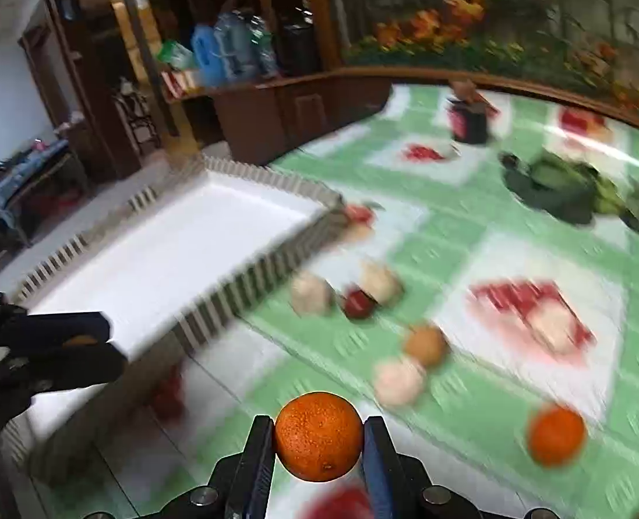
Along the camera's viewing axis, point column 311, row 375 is 0.21 m out.
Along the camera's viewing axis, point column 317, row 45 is 1.34 m out.
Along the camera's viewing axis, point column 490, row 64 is 1.05 m out.
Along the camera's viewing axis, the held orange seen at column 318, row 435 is 0.10 m out.
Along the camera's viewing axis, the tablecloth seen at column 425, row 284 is 0.26 m out.
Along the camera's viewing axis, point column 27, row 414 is 0.21 m out.
